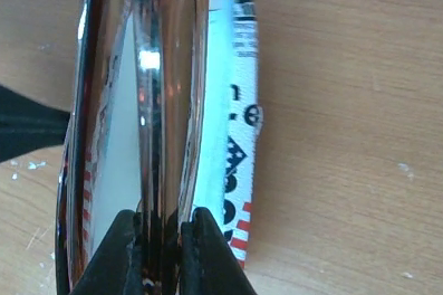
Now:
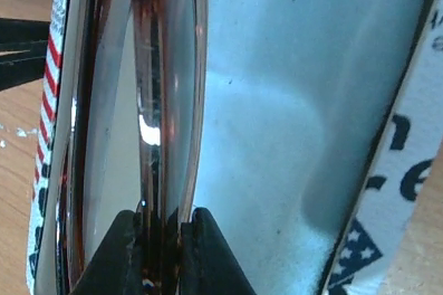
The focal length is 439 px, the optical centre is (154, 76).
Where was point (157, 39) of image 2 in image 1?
moved
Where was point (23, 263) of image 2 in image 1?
[17, 275]
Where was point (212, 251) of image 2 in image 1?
on the gripper
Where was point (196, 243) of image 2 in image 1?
on the gripper
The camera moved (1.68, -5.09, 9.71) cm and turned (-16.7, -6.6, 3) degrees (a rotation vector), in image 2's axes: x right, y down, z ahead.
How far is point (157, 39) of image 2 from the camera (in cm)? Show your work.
Match in image 1: it moved, so can't triangulate
Depth by eye: about 8.1 cm
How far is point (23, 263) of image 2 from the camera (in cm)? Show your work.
Match in image 1: (17, 275)
Lens distortion: small
Corrected for the turn = (17, 275) rotated by (16.7, 6.6, -3) degrees = (86, 137)
Shift in y = 137 - 263 = -126 px
Pixels from centre = 137 - 76 = 61 px
Depth = (focal length * move down - pixels from centre * move ahead) / shift = (439 * (-5.09) - 61 * 9.71) / (-126) = (-2234.51 - 592.31) / (-126) = -2826.82 / (-126) = 22.4 cm
